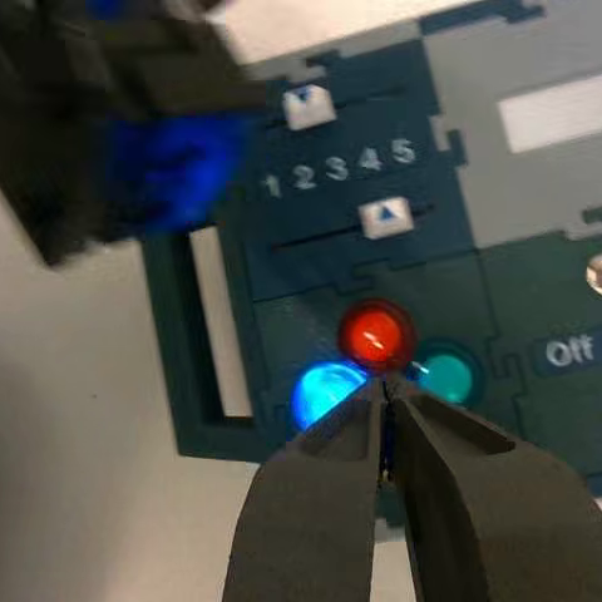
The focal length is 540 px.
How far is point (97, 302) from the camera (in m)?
0.33
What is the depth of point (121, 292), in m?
0.33
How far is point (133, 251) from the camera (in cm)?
33.2
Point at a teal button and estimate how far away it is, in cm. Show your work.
Location: (447, 379)
Opposite edges: (421, 363), (471, 388)
Span in the image = sqrt((471 - 421)^2 + (388 - 363)^2) = 56 px
Physical span: about 2.2 cm
Depth = focal length * physical span / span in the image = 540 * 2.2 / 56 = 21.2 cm
